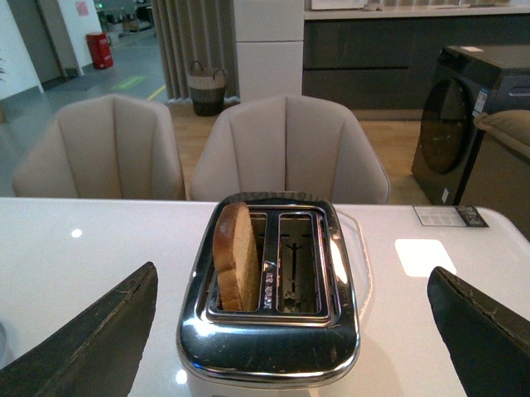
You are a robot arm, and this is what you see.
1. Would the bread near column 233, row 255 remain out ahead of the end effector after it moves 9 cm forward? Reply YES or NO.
YES
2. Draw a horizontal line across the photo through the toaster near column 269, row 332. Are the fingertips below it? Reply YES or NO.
NO.
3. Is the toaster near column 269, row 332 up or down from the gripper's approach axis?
Go down.
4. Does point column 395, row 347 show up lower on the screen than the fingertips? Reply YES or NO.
YES.
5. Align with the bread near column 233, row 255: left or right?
Left, no doubt.
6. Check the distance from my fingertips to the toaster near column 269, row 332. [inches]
Around 7.2 in to the toaster near column 269, row 332.
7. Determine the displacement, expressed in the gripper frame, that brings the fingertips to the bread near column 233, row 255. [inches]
You'd move 1.4 in left, 4.6 in down and 6.0 in forward.
